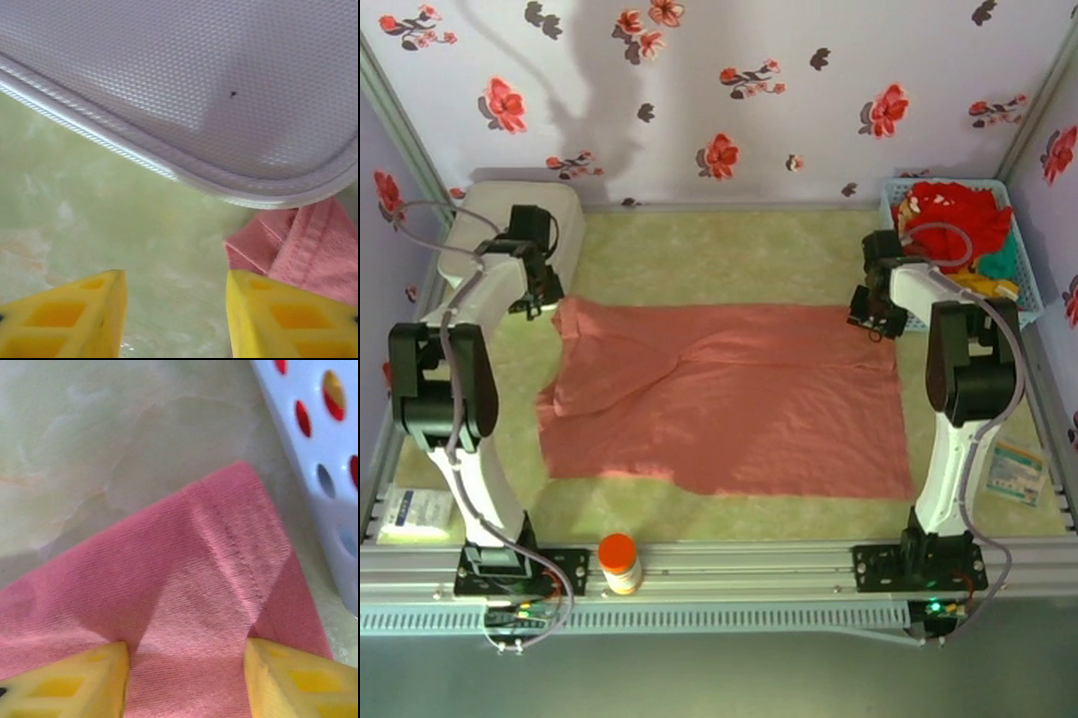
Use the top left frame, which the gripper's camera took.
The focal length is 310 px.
Question: Looking at the image, is the pink hem at [312, 248] situated on the gripper's left or right?
1: right
2: left
Answer: 1: right

Question: What advance is still needed to bring the fingertips level with the pink hem at [312, 248]?
1: 2 in
2: 4 in
Answer: 1: 2 in

